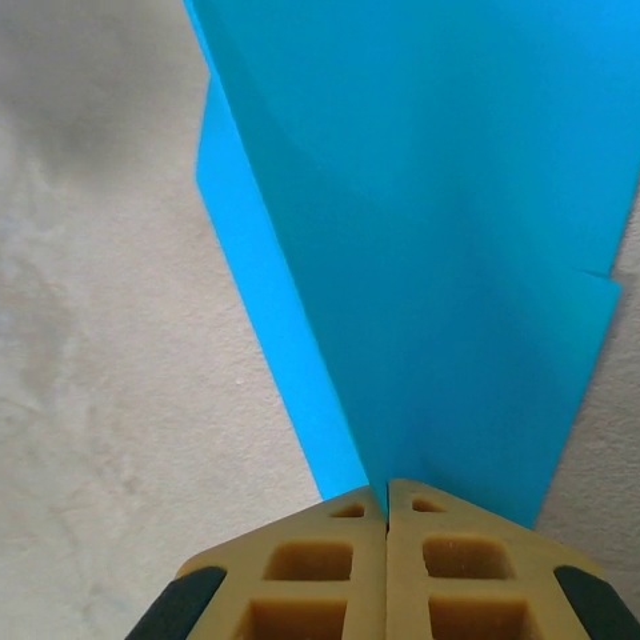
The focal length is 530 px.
**Question:** Is the paper plane at (458, 240) rightward of where the gripper currently is? Yes or no?
**Answer:** yes

**Question:** wrist view, how much up or down to line the jaws with the paper plane at (458, 240)? Report lengths in cm.
**Answer:** Moving 4.4 cm up aligns it.

